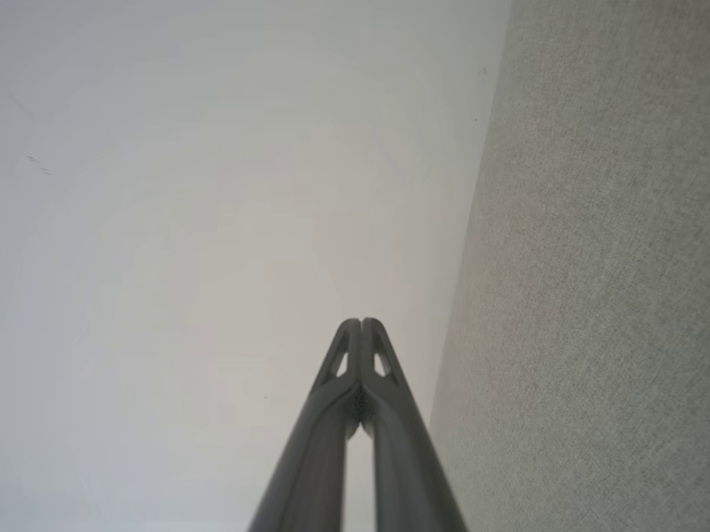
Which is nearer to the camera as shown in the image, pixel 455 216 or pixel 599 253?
pixel 599 253

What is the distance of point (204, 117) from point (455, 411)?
52.3 cm

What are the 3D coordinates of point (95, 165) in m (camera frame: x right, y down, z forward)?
(-0.402, -0.157, 0.562)

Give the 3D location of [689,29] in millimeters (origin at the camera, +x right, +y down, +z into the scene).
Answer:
(124, -88, 128)

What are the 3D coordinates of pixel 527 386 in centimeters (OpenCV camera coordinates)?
(11.6, 8.2, 24.5)

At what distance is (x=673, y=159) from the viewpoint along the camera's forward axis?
5.42 inches

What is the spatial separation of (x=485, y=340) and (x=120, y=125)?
1.898 feet

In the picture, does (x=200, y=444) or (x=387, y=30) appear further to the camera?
(x=200, y=444)

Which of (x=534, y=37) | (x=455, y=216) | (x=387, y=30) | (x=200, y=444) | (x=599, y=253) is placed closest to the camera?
(x=599, y=253)

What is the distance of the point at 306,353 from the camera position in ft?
2.365

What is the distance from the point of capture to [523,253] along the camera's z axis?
0.252 m

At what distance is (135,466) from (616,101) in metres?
1.094

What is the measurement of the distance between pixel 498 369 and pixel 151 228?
573 mm

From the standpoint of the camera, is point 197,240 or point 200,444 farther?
point 200,444

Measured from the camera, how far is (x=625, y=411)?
0.162m

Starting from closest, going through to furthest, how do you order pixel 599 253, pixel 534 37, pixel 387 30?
pixel 599 253 → pixel 534 37 → pixel 387 30

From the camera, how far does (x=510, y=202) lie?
27.7cm

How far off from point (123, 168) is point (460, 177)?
53.0 centimetres

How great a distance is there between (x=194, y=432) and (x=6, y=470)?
1.353 feet

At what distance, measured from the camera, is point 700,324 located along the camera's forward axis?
127 millimetres

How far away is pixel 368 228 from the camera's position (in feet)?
2.042

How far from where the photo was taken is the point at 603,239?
0.576 ft

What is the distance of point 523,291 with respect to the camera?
25.0cm
